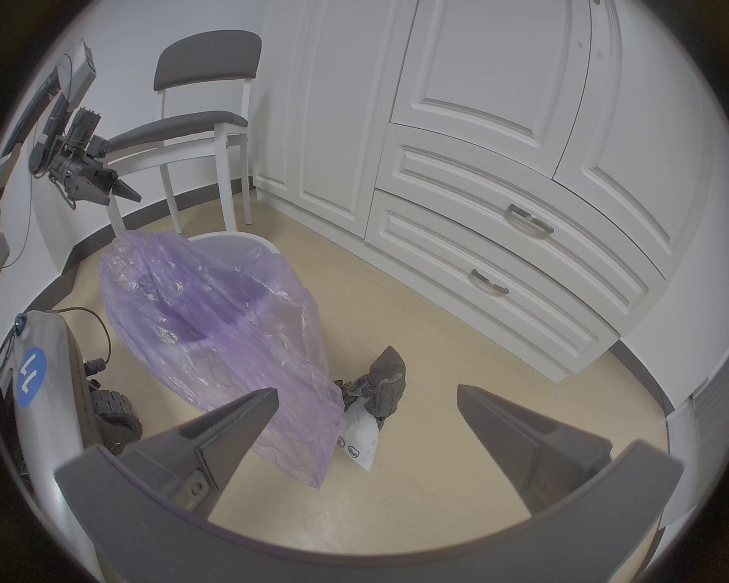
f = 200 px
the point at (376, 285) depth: 0.622 m
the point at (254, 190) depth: 1.078 m
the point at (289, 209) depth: 0.838 m
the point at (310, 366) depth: 0.142 m
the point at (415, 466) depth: 0.278 m
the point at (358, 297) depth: 0.571 m
